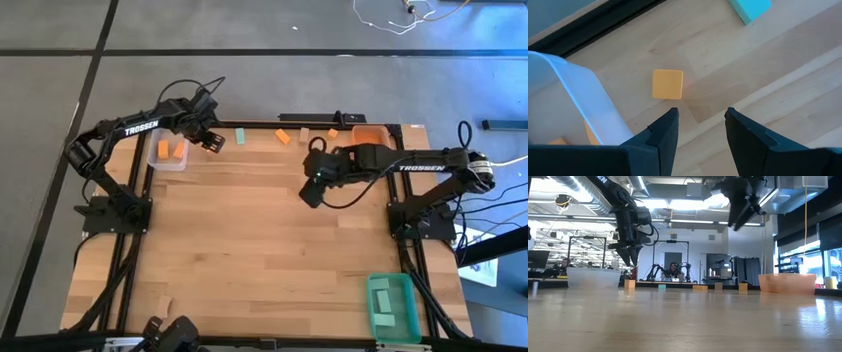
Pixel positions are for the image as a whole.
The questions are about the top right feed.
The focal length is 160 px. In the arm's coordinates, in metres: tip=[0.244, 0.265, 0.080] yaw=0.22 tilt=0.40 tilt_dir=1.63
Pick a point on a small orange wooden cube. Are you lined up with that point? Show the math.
Small orange wooden cube: at (667, 84)
Spot straight below the gripper: (690, 108)
Offset right in the image ≈ -0.027 m
Offset up in the image ≈ 0.027 m
Image right, in the arm's axes = (cos(yaw), sin(yaw)) = (cos(0.22), sin(0.22)) = (0.976, 0.218)
Image up, in the arm's axes = (-sin(yaw), cos(yaw)) = (-0.218, 0.976)
Move = offset right × image right + offset up × image up = -0.027 × (0.976, 0.218) + 0.027 × (-0.218, 0.976) = (-0.032, 0.020) m
New position = tip + move = (0.244, 0.265) + (-0.032, 0.020) = (0.212, 0.285) m
Distance to move = √((-0.032)² + 0.020²) = 0.038 m
Lined up (within 0.02 m)? 0.038 ≥ 0.02, so no
